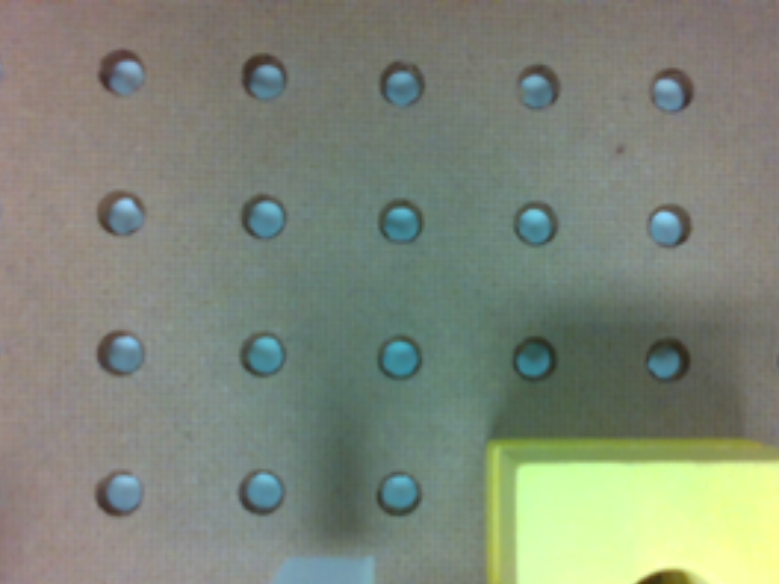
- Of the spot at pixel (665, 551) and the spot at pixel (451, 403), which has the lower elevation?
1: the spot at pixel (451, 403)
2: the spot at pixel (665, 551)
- 1: the spot at pixel (451, 403)
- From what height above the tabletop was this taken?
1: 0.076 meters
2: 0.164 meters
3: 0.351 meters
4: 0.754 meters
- 2: 0.164 meters
